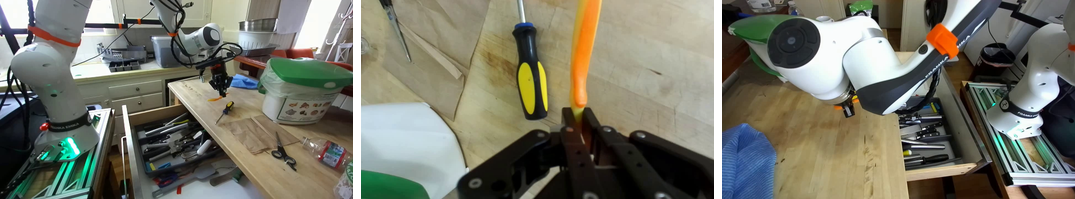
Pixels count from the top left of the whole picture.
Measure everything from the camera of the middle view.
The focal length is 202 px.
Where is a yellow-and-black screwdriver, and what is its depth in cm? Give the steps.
Pixel: (533, 83)
Endpoints: (517, 68), (541, 65)
Span in the image = sqrt((541 - 517)^2 + (68 - 65)^2) = 24 px
Physical span: about 2.5 cm
Distance from the camera = focal length * physical span / span in the image = 202 * 2.5 / 24 = 21.0 cm
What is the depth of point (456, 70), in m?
0.263
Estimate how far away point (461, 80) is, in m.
0.264
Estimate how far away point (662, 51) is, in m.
0.166
